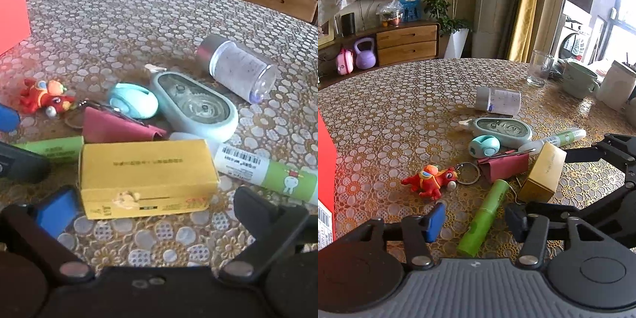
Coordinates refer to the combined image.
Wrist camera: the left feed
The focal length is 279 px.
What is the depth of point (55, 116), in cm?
20.9
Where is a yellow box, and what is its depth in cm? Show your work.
Pixel: (147, 178)
Endpoints: (78, 182), (217, 176)
Apparent span = √((217 - 78)² + (182 - 176)²) = 139 px
Physical span ≈ 7.0 cm
Distance = focal length × physical span / apparent span = 279 × 7.0 / 139 = 14.1 cm
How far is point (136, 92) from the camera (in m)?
0.197
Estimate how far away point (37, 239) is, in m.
0.068
